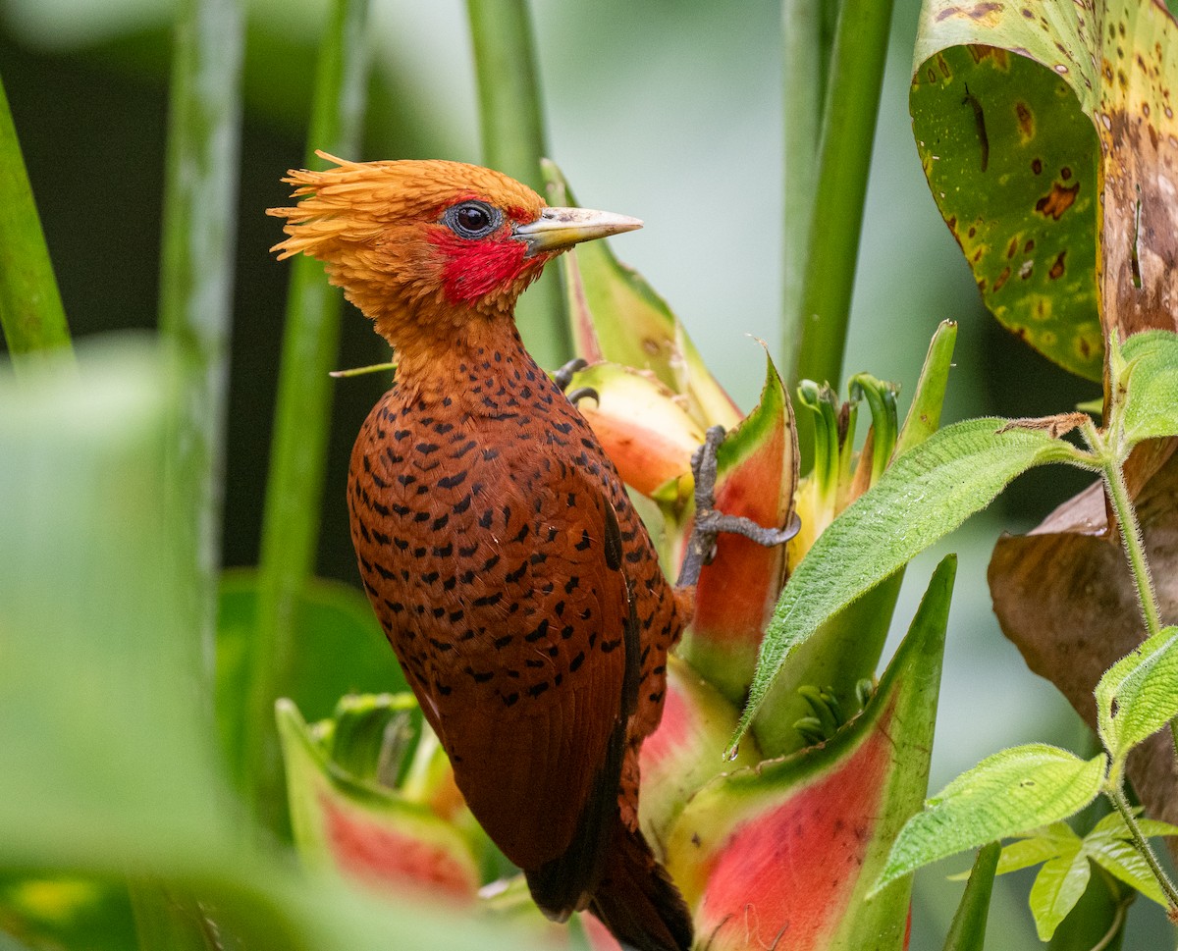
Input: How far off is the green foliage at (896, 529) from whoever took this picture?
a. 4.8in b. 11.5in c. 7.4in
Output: b.
